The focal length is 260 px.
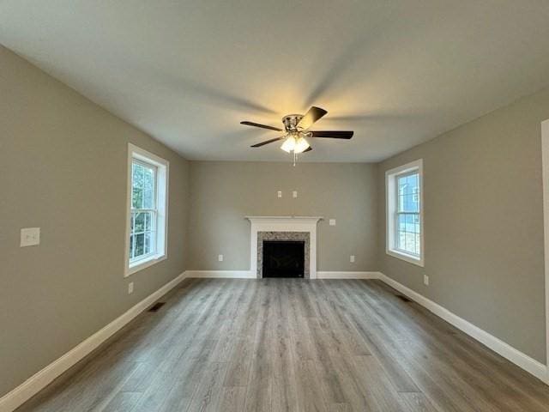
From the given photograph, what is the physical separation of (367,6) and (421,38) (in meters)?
0.46

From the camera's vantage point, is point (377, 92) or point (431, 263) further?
point (431, 263)

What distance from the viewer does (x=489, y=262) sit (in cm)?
262

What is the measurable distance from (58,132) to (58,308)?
1422 millimetres

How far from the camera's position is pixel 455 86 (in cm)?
206

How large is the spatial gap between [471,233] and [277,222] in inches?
125

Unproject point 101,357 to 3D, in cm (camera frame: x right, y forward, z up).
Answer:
(-156, 231, -137)

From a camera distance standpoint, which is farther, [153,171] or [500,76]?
[153,171]

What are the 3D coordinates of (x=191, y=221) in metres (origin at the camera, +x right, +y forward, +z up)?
(-1.68, 5.19, -0.32)

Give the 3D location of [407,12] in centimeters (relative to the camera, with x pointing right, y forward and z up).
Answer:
(68, 131, 99)

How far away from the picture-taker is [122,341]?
8.57 ft

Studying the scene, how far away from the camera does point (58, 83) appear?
6.75 ft

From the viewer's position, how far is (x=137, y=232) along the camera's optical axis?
3.61 meters

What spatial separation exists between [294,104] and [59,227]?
2264mm

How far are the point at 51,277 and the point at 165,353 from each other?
3.79ft

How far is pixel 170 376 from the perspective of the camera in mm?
2055

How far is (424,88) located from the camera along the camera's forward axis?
210cm

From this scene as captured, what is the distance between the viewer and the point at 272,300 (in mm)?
3855

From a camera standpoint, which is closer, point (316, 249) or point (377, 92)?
point (377, 92)

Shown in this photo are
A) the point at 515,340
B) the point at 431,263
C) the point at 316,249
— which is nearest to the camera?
the point at 515,340

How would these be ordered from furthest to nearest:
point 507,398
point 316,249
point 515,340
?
point 316,249
point 515,340
point 507,398

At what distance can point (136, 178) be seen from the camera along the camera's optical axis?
358 cm

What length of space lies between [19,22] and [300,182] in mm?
4347
